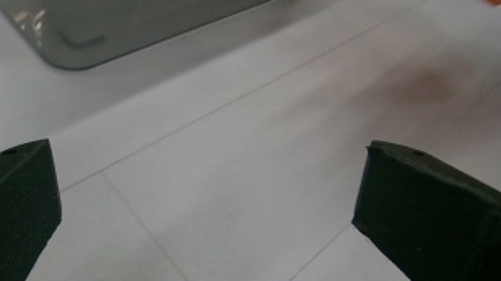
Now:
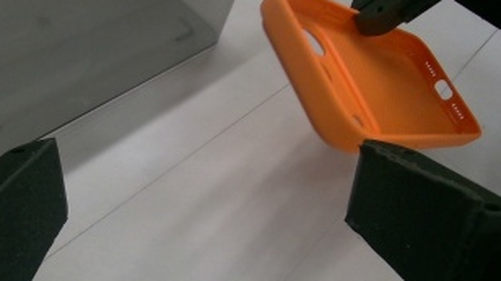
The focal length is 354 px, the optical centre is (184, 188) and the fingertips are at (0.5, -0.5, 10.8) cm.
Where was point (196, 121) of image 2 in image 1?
[289, 47]
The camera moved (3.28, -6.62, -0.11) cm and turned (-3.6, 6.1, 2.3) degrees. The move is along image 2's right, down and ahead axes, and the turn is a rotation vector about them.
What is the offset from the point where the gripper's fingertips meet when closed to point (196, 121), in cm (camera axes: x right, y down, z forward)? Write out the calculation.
Same point in image 1: (289, 47)
Lens distortion: small
Corrected for the turn = (289, 47) rotated by (3.6, -6.1, -2.3) degrees = (245, 21)
Disparity in y = 21 - 121 = -100 px
Pixels from centre = 21 - 188 = -167 px
Depth = (focal length * move down - pixels from centre * move ahead) / disparity = (354 * (-6.62) - (-167) * (-0.11)) / (-100) = (-2343.48 - 18.37) / (-100) = -2361.85 / (-100) = 23.6 cm
Right of the camera = (x - centre x) * depth / focal length = (196 - 184) * 23.6 / 354 = 0.8 cm
Down from the camera = (y - centre y) * depth / focal length = (121 - 188) * 23.6 / 354 = -4.5 cm
Offset = (right, down, depth) - fingertips = (0.8, -4.5, 23.6) - (0.5, -0.5, 10.8) = (0.3, -4.0, 12.8) cm
Would closing now pinch that exact spot? no
